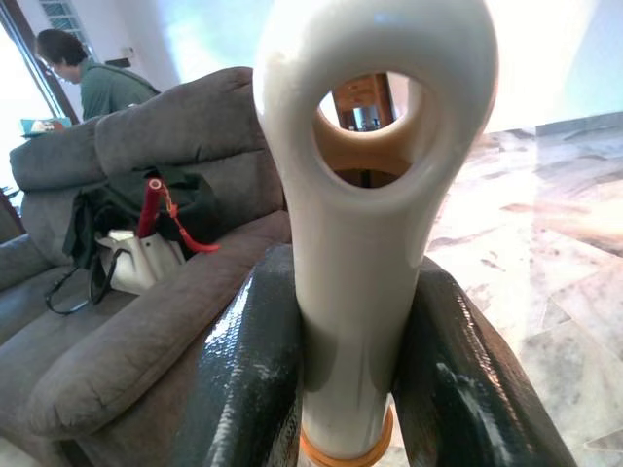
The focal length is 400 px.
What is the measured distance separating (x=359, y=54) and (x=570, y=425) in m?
1.049

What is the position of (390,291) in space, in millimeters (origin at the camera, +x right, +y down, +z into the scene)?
(13, 10, 64)

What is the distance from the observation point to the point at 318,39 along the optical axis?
0.265 ft

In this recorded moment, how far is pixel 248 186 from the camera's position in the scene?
1.010 m

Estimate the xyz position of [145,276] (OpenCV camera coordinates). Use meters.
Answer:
(-0.418, 0.117, 0.988)

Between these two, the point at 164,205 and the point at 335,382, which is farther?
the point at 164,205

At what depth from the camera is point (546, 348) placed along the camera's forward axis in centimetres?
104.0

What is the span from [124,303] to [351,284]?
1.097 meters

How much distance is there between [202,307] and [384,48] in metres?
0.792

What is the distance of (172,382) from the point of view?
2.414 ft

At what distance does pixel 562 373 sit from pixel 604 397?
0.094 m

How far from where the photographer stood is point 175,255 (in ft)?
3.345

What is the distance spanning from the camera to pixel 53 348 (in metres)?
0.918

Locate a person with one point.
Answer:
(82, 68)

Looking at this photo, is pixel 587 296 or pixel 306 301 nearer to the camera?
pixel 306 301

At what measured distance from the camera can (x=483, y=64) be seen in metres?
0.085

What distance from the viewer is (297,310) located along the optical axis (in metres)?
0.067

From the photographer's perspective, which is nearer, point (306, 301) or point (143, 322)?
point (306, 301)
